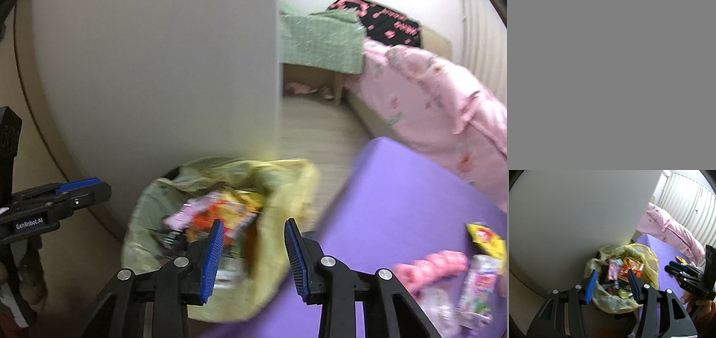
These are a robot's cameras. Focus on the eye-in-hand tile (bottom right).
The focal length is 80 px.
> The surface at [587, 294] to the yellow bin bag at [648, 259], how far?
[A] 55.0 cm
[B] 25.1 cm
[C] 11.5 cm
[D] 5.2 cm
[B]
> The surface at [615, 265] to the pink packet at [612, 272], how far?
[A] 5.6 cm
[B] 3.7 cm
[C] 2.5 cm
[C]
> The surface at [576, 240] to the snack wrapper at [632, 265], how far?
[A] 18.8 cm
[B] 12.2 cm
[A]
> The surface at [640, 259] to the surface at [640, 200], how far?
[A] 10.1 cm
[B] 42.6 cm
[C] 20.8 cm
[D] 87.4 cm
[C]
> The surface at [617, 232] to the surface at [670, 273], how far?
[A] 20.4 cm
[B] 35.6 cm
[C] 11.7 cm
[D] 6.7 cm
[A]
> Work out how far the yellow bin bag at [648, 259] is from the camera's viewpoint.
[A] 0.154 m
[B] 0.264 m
[B]
